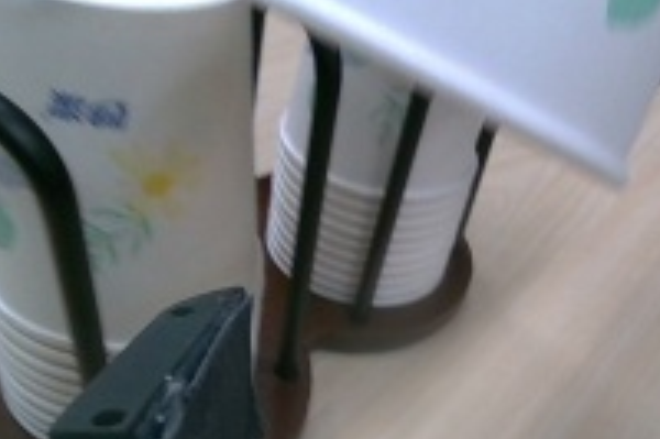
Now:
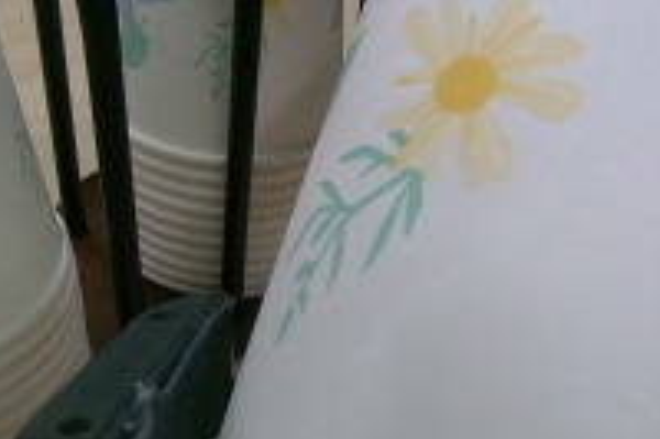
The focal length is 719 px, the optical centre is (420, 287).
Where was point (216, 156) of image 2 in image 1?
[371, 190]
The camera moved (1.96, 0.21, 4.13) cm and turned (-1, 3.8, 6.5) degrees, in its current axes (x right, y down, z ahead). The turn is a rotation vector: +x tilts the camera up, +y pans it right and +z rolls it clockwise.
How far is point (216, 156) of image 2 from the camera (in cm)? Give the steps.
In image 1: (371, 190)
Lens distortion: small
With the camera's turn undone = (371, 190) rotated by (1, -3.8, -6.5) degrees = (311, 185)
Parallax in x = 311 - 216 = 95 px
Pixels from centre = 311 - 420 = -109 px
Depth = (focal length · move right - pixels from centre · move ahead) / parallax = (719 · 1.96 - (-109) · 4.13) / 95 = (1409.24 - (-450.17)) / 95 = 1859.41 / 95 = 19.6 cm
